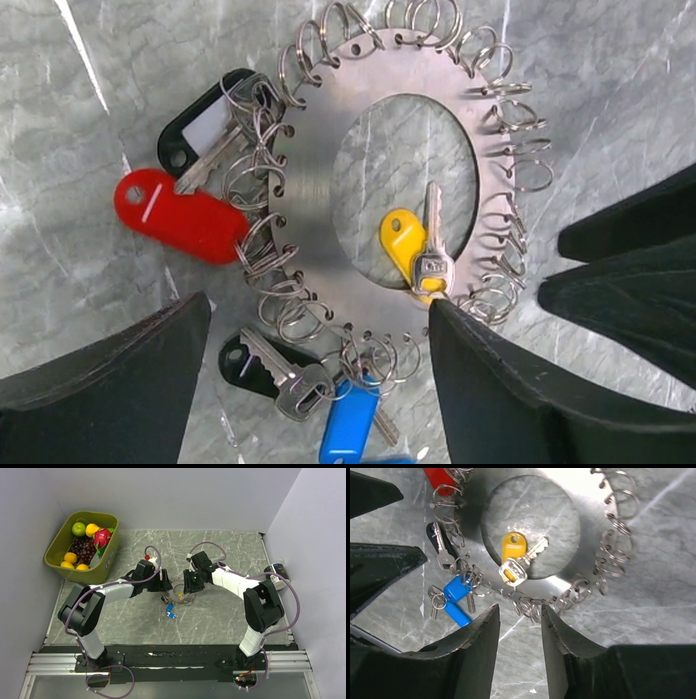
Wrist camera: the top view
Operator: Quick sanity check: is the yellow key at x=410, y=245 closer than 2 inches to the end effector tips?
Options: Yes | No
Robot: No
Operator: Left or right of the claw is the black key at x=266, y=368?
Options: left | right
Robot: left
